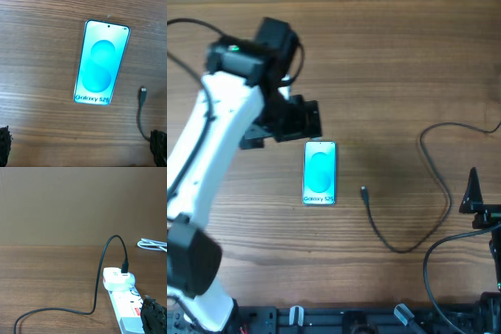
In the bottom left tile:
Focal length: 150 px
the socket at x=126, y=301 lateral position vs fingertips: right 12 centimetres
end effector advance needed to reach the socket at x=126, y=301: 17 centimetres
